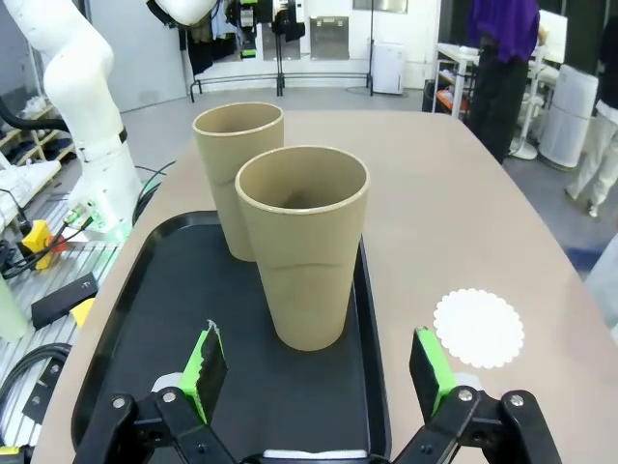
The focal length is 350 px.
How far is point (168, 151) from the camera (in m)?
2.56
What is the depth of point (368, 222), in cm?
44.2
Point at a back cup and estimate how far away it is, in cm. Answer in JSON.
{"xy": [224, 174], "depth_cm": 30.7}
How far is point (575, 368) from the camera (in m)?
0.26
